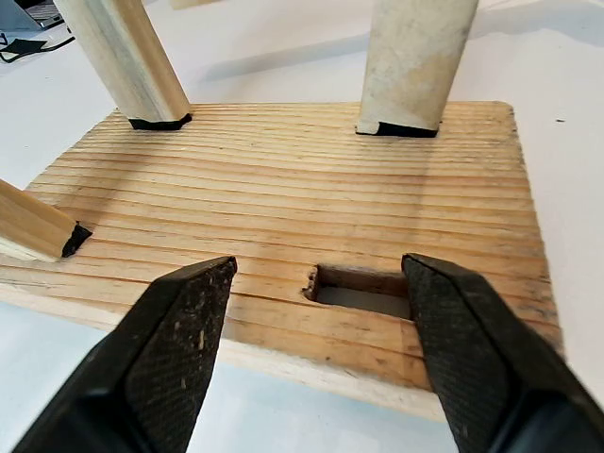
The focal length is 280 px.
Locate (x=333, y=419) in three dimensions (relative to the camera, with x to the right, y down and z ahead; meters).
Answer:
(0.009, 0.062, 0.102)

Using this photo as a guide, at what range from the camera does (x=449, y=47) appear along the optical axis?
0.421ft

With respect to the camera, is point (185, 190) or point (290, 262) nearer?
point (290, 262)

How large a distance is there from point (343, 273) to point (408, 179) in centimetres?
6.0

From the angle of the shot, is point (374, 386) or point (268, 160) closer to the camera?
point (374, 386)

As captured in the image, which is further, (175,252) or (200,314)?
(175,252)

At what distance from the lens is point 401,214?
123 mm

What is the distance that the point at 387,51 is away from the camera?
13.6 centimetres

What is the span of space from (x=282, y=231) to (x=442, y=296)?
0.07 meters

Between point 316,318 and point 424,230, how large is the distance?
0.06 meters

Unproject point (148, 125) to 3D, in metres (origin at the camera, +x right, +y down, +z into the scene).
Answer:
(-0.113, -0.084, 0.200)

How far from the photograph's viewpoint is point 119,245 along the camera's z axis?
130 mm

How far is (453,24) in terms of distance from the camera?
0.12 meters

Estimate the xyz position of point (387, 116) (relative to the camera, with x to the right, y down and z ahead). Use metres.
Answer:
(0.043, -0.070, 0.157)

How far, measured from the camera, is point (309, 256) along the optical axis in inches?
4.52

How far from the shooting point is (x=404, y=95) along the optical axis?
0.15m

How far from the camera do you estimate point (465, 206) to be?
0.398 ft

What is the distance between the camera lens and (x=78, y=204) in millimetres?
155

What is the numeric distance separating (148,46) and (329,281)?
0.580ft

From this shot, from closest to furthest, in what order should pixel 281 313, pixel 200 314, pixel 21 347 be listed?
pixel 200 314
pixel 281 313
pixel 21 347

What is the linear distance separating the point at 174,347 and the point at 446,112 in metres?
0.18

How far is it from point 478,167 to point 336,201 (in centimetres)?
6.9

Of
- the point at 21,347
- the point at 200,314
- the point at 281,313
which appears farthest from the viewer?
the point at 21,347
